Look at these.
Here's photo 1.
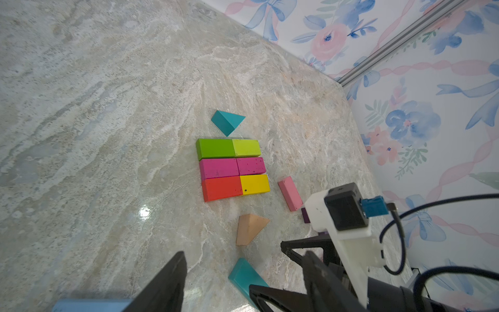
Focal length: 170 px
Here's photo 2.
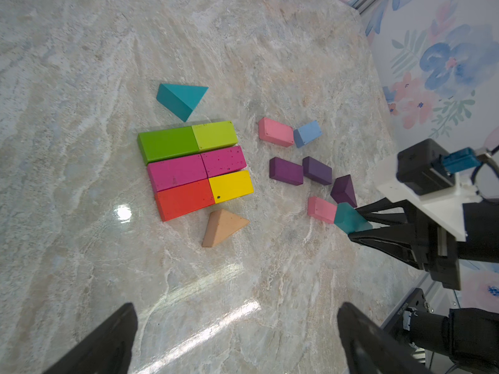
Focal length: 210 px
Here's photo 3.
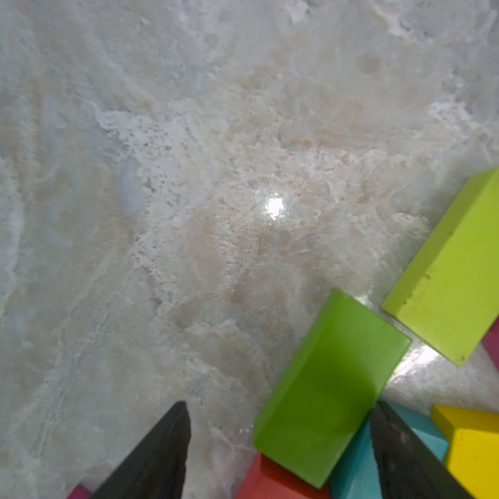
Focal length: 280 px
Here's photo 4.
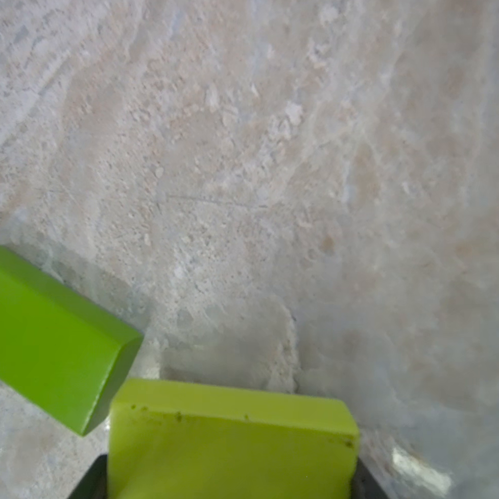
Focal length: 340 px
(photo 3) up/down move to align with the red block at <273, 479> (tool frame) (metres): down 0.026
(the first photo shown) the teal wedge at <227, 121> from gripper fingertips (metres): 0.229
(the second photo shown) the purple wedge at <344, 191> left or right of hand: right
